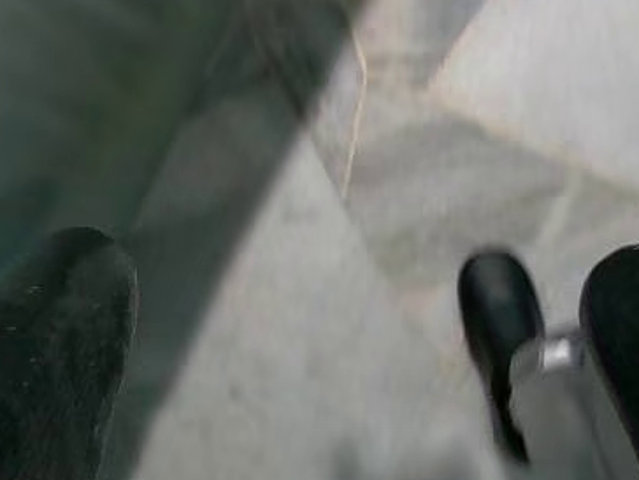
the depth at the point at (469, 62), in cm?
65.1 cm
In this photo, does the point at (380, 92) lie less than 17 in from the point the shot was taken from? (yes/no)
no
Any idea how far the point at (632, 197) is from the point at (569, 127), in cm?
8.3 cm
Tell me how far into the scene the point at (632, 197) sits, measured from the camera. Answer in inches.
24.9 in
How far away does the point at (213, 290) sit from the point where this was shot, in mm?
680 mm
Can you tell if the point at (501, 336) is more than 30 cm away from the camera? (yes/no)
yes
